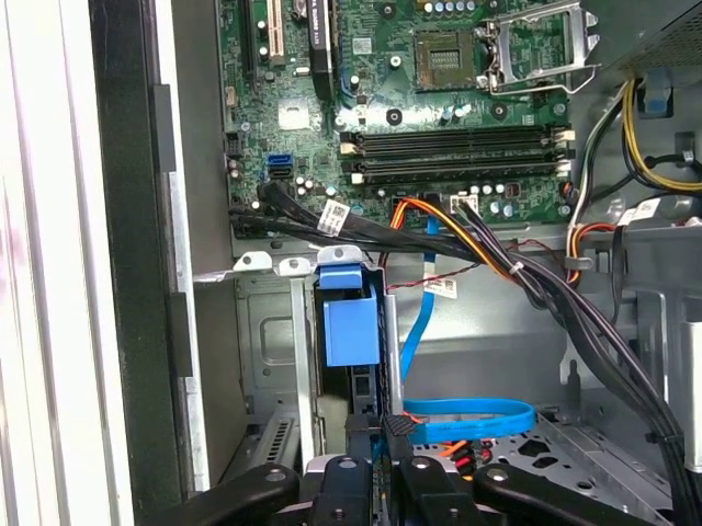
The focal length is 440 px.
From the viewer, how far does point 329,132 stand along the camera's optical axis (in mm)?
306

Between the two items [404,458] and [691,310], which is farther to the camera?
[691,310]

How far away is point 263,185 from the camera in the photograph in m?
0.267

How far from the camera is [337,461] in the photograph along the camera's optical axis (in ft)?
0.382

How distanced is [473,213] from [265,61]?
0.177 meters

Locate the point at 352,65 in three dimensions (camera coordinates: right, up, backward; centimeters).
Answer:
(0.3, 14.3, -30.5)

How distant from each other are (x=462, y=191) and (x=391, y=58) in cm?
10.6

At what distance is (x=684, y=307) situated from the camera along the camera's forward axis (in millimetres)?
213

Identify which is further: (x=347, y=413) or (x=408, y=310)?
(x=408, y=310)

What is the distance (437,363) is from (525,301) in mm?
82

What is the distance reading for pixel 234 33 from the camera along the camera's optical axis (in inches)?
11.90

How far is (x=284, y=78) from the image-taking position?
0.305 m

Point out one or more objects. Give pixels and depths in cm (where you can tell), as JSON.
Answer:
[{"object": "blue data cable", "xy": [466, 430]}, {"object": "disk", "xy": [349, 330], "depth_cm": 17.2}]

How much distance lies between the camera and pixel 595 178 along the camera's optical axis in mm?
317

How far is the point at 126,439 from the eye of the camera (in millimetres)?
156

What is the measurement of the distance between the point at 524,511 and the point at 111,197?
6.21 inches

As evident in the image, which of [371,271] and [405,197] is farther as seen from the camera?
[405,197]

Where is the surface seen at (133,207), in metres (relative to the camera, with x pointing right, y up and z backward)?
(-0.076, 0.021, -0.153)
